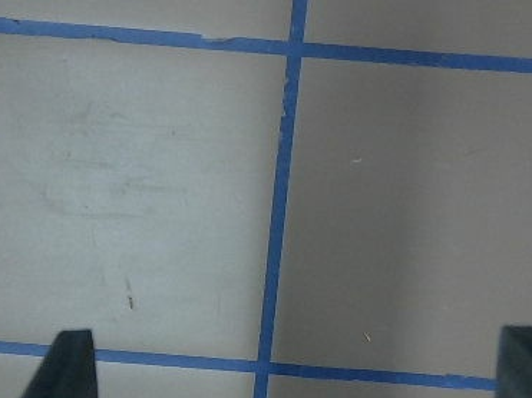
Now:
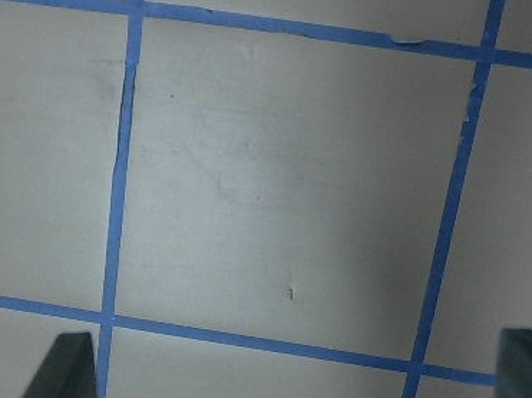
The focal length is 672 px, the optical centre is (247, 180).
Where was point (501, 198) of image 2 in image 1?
[327, 190]
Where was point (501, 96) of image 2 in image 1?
[314, 89]
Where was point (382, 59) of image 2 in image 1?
[193, 59]
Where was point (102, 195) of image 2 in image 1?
out of view
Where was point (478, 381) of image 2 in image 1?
[327, 376]
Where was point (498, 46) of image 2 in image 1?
[306, 39]
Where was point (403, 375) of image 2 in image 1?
[252, 376]
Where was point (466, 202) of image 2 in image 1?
[294, 197]
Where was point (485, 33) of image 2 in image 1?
[292, 27]
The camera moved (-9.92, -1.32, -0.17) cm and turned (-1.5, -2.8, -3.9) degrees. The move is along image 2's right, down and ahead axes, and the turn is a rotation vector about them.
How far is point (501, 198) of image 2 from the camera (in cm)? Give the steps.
Match in image 1: (327, 190)
Lens distortion: small
Corrected for the turn = (327, 190) rotated by (1.5, 2.8, 3.9) degrees = (360, 179)
Disparity in x = 360 - 501 = -141 px
Pixels from centre = 360 - 247 = 113 px
Depth = (focal length * move right - pixels from centre * move ahead) / disparity = (672 * (-9.92) - 113 * (-0.17)) / (-141) = (-6666.24 - (-19.21)) / (-141) = -6647.03 / (-141) = 47.1 cm
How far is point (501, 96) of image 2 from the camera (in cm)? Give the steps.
Match in image 1: (314, 89)
Lens distortion: small
Corrected for the turn = (314, 89) rotated by (1.5, 2.8, 3.9) degrees = (354, 76)
Disparity in x = 354 - 501 = -147 px
Pixels from centre = 354 - 247 = 107 px
Depth = (focal length * move right - pixels from centre * move ahead) / disparity = (672 * (-9.92) - 107 * (-0.17)) / (-147) = (-6666.24 - (-18.19)) / (-147) = -6648.05 / (-147) = 45.2 cm
